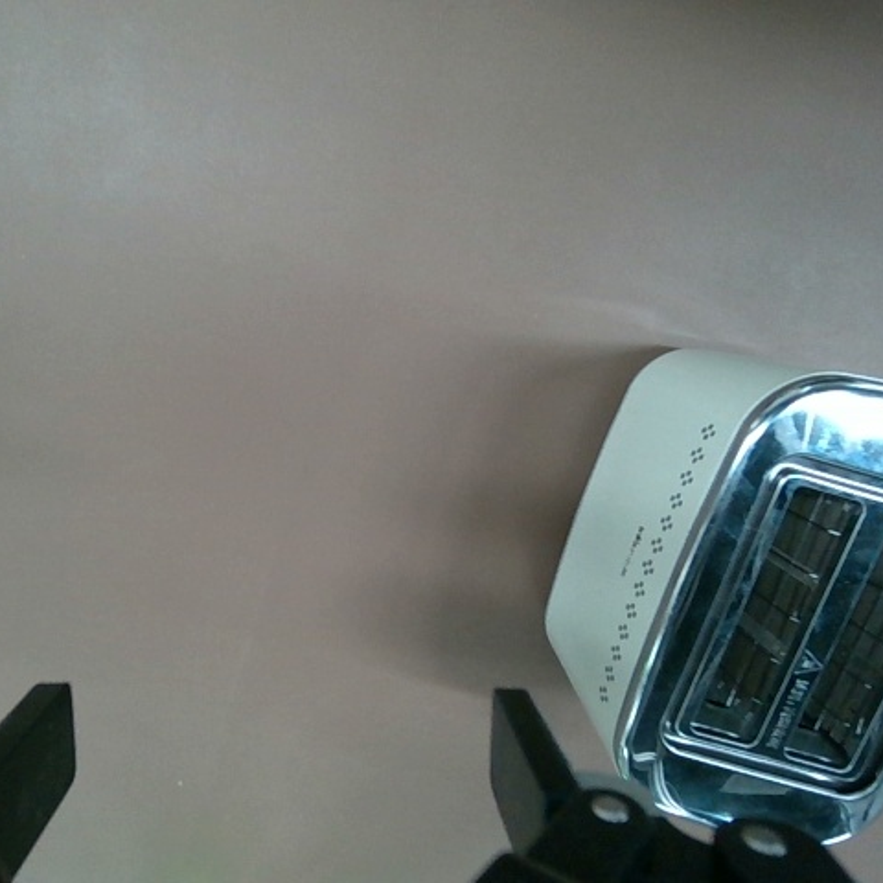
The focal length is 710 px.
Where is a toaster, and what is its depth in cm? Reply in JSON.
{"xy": [733, 617], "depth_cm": 35.8}
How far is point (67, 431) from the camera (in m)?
0.53
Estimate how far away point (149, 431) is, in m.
0.53
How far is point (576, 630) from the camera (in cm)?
46.3
